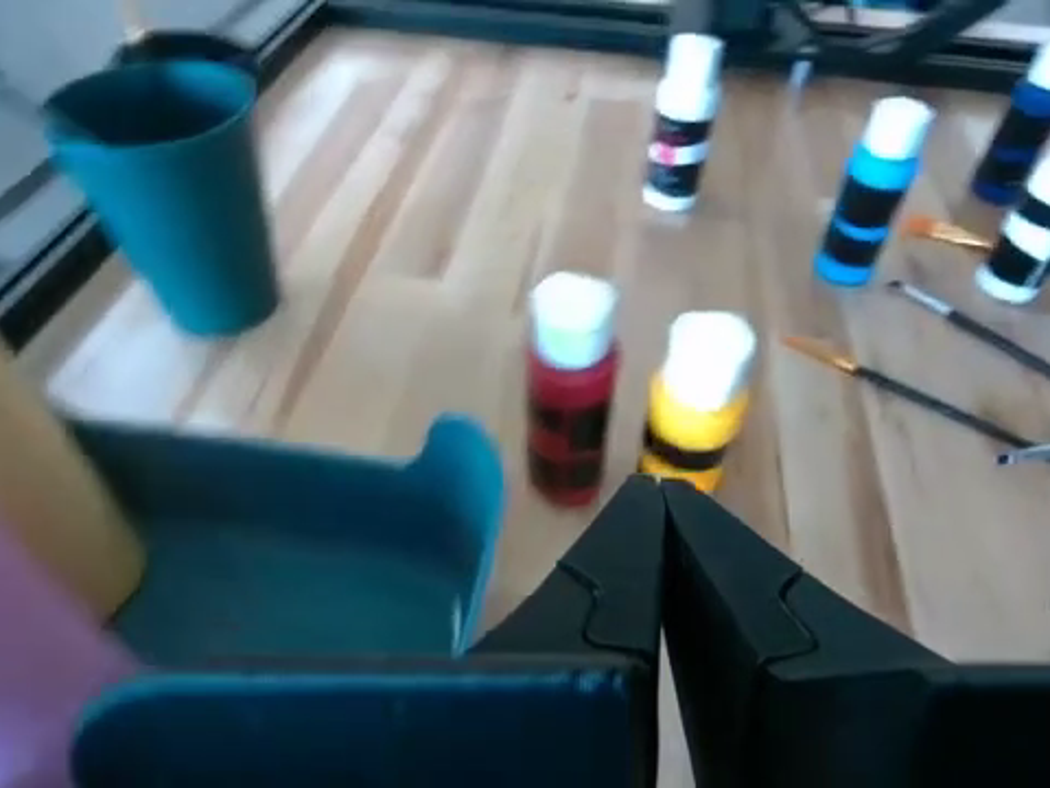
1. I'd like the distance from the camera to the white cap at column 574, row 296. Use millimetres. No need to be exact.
234
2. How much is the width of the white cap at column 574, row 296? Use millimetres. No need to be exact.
26
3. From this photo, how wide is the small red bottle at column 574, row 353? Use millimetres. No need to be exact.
30
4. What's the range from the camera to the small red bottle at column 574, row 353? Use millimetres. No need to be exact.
236
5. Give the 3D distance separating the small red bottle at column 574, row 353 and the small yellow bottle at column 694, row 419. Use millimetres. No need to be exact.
45
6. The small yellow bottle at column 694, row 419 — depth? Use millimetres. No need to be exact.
235
